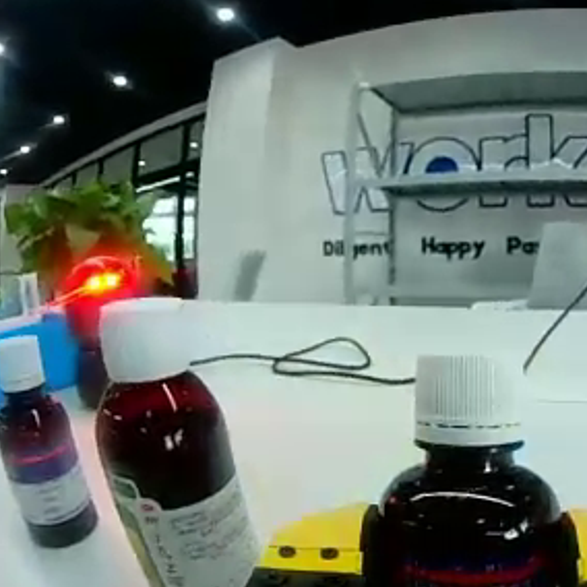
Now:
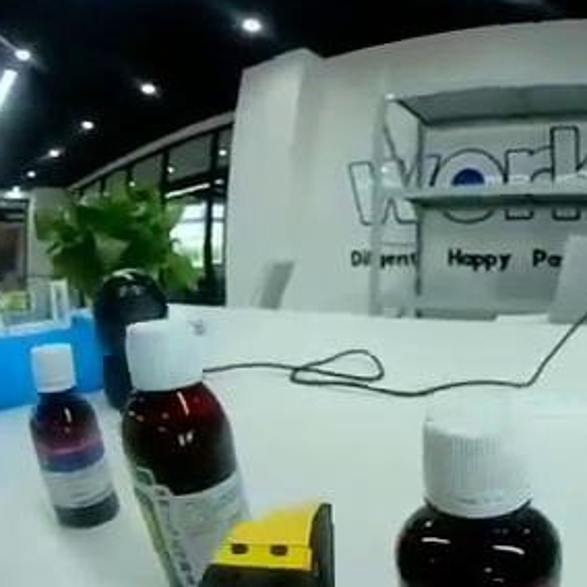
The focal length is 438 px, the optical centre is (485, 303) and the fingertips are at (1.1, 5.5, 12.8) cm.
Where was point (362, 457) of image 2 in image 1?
[354, 450]
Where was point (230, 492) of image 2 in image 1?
[227, 504]
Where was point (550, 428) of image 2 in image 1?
[549, 410]
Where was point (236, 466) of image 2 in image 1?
[233, 472]
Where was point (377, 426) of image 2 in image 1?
[367, 416]
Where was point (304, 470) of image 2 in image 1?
[297, 467]
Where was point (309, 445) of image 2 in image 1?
[299, 440]
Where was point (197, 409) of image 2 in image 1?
[185, 403]
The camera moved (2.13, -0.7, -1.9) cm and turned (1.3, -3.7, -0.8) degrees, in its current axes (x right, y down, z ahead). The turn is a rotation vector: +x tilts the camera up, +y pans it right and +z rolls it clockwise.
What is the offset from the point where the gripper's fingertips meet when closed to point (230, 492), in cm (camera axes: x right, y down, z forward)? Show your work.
In image 1: (227, 504)
Lens distortion: too large to triangulate
Estimated depth ≈ 13.4 cm
Right of the camera ≈ -9.6 cm
Down from the camera ≈ 7.2 cm
Offset = (right, down, depth) − fingertips = (-9.6, 7.2, 13.4) − (1.1, 5.5, 12.8) = (-10.7, 1.7, 0.6) cm
Between the fingers? no
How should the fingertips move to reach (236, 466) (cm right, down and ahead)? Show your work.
In image 1: (233, 472)
Lens distortion: too large to triangulate
Estimated depth ≈ 14.3 cm
Right of the camera ≈ -9.7 cm
Down from the camera ≈ 6.4 cm
Offset = (right, down, depth) − fingertips = (-9.7, 6.4, 14.3) − (1.1, 5.5, 12.8) = (-10.8, 0.9, 1.5) cm
Between the fingers? no
